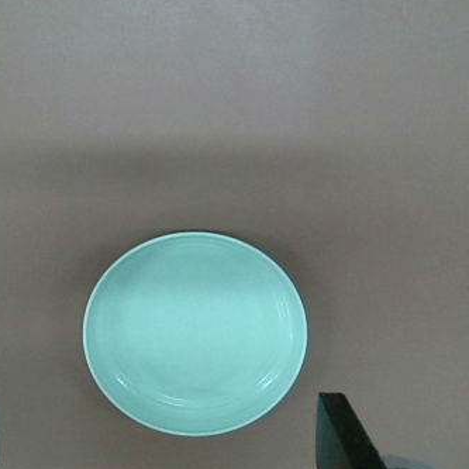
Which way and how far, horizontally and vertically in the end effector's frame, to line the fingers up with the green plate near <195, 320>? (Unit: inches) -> Right by 0.5 in, down by 3.1 in
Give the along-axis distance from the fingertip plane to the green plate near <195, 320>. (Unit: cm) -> 33.3 cm
